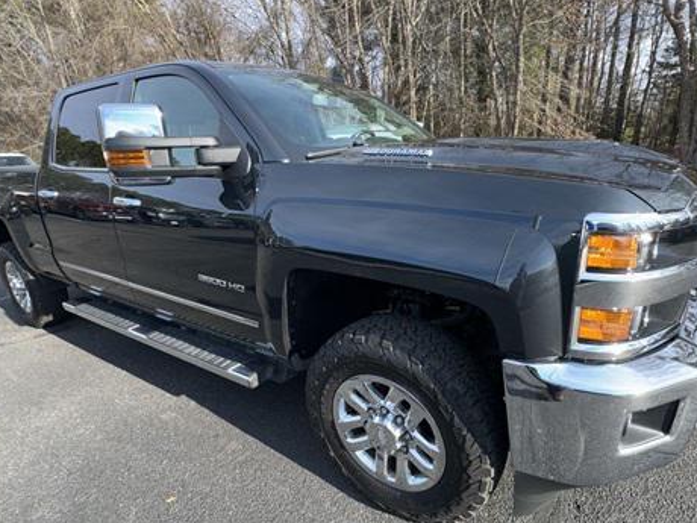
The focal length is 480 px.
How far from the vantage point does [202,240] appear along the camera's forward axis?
2.51 meters

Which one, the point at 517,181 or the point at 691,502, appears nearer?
the point at 517,181

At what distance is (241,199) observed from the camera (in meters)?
2.29

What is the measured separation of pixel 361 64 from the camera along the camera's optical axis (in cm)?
1249

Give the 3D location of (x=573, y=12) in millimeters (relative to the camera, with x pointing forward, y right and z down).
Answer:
(11550, 5395, -5923)

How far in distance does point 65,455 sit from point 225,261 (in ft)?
4.91

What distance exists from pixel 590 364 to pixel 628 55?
90.0 ft

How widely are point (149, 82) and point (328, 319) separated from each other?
181cm

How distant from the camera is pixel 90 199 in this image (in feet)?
10.6

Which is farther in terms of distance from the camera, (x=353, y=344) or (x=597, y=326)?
(x=353, y=344)

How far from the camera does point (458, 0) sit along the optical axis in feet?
38.2

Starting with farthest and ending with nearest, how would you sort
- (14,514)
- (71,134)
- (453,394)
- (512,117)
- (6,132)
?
(6,132) → (512,117) → (71,134) → (14,514) → (453,394)

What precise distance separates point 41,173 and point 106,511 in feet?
8.70

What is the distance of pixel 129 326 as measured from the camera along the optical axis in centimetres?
320

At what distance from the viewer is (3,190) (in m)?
4.27

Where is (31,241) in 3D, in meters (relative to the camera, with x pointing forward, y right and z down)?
(4.11, -2.61, -0.16)

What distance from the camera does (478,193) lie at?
1.68 m

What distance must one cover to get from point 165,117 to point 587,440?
105 inches

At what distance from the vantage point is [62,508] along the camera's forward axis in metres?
2.33

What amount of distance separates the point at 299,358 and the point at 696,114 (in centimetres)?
1537

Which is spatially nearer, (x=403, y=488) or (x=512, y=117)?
(x=403, y=488)

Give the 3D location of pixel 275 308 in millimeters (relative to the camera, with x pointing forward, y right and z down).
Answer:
(2268, -340, 223)

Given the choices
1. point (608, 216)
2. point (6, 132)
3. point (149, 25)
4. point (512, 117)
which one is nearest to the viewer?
point (608, 216)
